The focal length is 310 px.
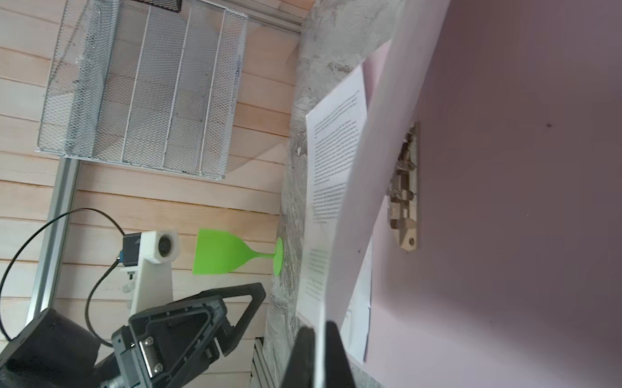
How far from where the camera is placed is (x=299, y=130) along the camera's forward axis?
619mm

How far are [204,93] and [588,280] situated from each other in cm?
62.6

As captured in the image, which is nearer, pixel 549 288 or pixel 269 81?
pixel 549 288

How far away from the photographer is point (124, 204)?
658 mm

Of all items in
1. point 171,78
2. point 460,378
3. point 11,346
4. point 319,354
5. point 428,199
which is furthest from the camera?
point 171,78

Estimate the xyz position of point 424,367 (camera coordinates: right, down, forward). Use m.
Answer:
(0.078, 0.112, 0.222)

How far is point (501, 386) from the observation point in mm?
167

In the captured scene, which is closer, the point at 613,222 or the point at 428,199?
the point at 613,222

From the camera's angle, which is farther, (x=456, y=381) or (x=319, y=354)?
(x=456, y=381)

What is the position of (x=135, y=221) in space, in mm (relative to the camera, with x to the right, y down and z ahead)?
(-381, 53, 666)

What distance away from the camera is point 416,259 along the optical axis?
0.239m

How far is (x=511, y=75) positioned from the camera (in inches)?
6.81

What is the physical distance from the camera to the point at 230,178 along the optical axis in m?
0.729

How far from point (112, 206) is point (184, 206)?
141mm

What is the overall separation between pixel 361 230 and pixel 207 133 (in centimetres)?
58.1

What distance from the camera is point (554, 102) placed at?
0.493 ft

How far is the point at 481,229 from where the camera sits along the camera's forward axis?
185 mm

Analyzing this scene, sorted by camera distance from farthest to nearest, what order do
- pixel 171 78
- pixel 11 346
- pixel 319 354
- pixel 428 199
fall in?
pixel 171 78
pixel 11 346
pixel 428 199
pixel 319 354

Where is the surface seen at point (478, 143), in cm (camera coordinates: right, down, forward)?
(10.5, -3.0, 19.2)

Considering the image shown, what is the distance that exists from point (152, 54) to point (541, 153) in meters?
0.647

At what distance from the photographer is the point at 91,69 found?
1.900ft

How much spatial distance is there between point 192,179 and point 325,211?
401 millimetres

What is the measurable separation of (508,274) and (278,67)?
2.334 ft
